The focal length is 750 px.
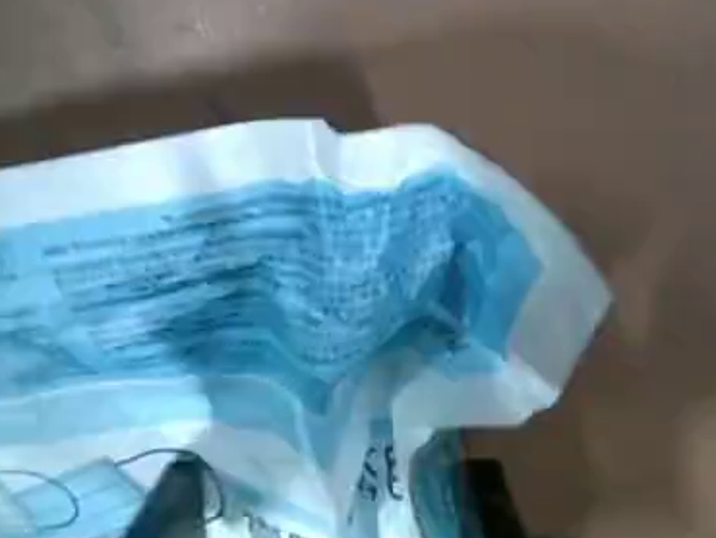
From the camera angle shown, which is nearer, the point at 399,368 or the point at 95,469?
the point at 399,368

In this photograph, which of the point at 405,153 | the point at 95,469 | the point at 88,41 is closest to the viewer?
the point at 405,153

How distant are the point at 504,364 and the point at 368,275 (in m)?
0.02

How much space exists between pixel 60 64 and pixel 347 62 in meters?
0.05

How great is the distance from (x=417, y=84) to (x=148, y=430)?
0.08m

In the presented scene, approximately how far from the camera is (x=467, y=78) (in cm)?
11.6

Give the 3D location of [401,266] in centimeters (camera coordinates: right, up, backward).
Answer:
(0.7, 0.1, -11.2)

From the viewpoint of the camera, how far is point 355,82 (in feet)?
0.40

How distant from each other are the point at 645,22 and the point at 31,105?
108mm

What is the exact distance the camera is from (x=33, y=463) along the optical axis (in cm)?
15.0

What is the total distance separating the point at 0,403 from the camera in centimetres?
14.2

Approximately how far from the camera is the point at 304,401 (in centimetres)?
12.9

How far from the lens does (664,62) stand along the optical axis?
10.8 cm

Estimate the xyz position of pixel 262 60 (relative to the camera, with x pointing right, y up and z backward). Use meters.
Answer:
(-0.016, 0.035, -0.123)

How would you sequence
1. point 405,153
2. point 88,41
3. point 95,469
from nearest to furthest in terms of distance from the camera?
1. point 405,153
2. point 88,41
3. point 95,469

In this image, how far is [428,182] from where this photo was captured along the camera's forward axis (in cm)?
10.6

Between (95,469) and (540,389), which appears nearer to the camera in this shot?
(540,389)

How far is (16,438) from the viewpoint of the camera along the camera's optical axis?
5.76 inches

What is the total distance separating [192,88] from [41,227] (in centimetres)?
3.4

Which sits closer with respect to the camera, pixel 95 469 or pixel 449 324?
pixel 449 324

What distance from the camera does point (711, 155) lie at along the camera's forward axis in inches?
4.52

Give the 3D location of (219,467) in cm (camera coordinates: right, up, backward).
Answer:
(-2.6, -3.7, -14.2)
